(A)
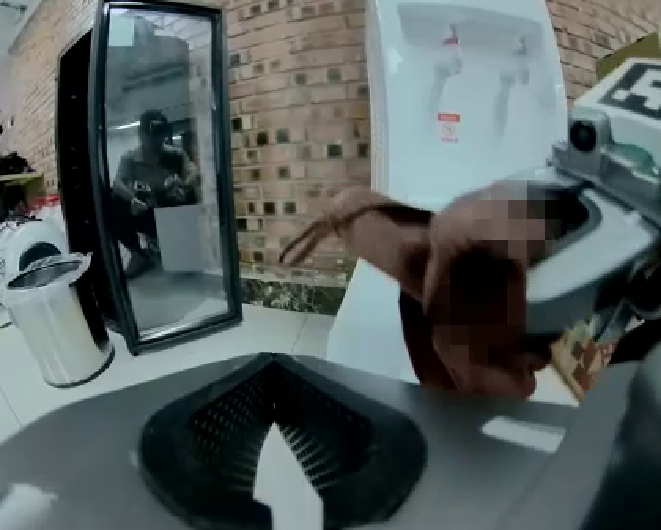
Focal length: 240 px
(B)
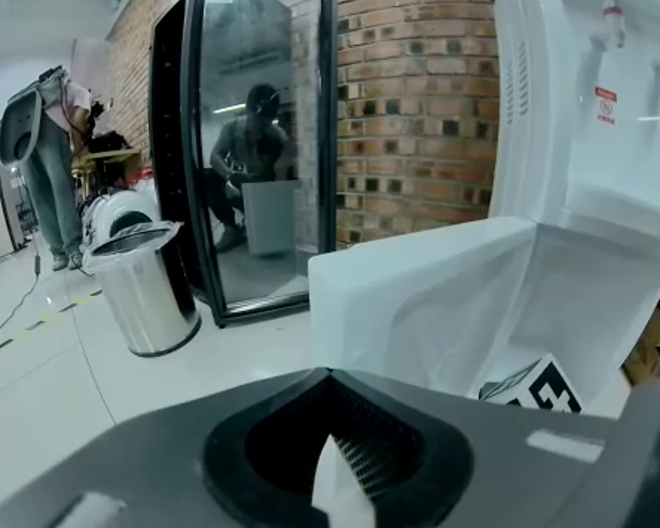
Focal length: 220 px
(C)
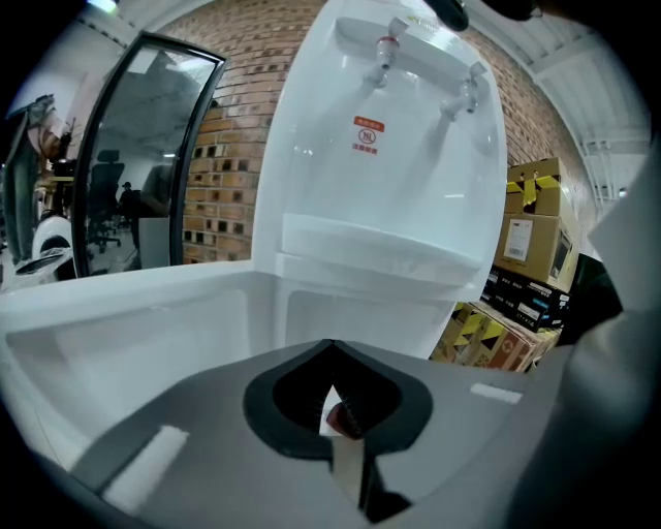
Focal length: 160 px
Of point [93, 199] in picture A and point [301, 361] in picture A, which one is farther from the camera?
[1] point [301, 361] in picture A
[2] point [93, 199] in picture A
2
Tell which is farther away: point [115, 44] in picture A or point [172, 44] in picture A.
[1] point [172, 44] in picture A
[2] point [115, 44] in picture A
1
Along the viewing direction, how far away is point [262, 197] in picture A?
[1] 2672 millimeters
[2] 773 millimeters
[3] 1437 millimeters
2
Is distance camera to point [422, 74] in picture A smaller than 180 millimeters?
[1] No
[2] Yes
1
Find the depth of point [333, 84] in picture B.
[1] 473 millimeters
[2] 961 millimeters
1
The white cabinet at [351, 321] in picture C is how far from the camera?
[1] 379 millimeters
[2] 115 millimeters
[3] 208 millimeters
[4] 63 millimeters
3
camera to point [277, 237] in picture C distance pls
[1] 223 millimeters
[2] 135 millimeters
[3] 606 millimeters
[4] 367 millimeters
2
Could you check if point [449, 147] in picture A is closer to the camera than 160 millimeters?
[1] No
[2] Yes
1
